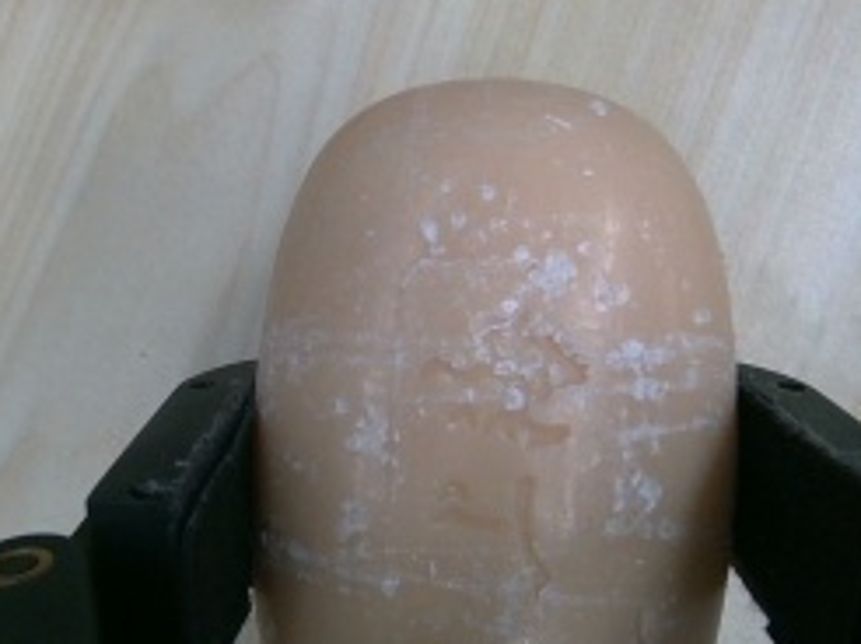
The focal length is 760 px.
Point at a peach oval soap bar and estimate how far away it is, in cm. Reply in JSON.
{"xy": [495, 449], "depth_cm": 7.3}
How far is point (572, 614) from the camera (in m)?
0.074
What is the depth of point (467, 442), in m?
0.073
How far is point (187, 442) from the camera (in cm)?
7.6
